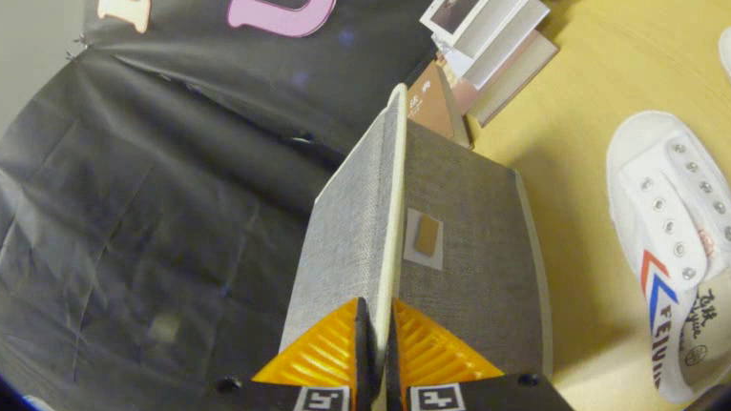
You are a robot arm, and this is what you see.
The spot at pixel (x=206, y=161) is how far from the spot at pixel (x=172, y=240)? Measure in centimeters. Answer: Around 31.6cm
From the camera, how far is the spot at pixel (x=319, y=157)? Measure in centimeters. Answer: Around 108.1cm
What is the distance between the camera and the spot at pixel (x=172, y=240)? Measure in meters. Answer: Around 0.746m
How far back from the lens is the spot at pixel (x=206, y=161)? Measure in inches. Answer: Around 35.5in
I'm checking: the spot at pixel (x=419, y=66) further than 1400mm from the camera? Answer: No
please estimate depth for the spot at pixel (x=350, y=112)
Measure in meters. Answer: Around 1.010m
